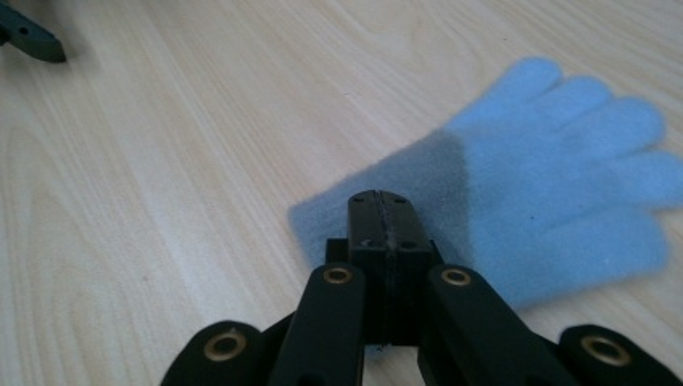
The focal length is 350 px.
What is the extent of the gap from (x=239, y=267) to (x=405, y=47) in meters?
0.119

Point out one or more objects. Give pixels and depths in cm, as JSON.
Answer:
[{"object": "light-blue glove", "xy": [554, 171], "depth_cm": 12.9}]

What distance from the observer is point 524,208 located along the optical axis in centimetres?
12.5

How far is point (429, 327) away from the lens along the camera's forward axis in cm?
6.9

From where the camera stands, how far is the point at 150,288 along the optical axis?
125mm

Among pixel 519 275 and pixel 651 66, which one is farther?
pixel 651 66

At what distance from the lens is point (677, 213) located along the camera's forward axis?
0.119 meters

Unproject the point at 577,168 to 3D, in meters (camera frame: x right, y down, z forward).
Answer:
(0.088, -0.009, 0.129)

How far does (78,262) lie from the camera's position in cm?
13.2

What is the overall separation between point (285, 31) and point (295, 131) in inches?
2.31

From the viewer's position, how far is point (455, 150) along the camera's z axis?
136 millimetres

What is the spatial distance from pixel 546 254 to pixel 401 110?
76mm

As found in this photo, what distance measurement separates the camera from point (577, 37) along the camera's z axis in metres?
0.152

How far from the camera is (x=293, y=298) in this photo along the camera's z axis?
4.71 inches

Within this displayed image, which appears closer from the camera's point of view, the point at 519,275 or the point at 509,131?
the point at 519,275

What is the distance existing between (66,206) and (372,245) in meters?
0.136

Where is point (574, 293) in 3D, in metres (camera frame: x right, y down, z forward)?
(0.075, 0.033, 0.112)
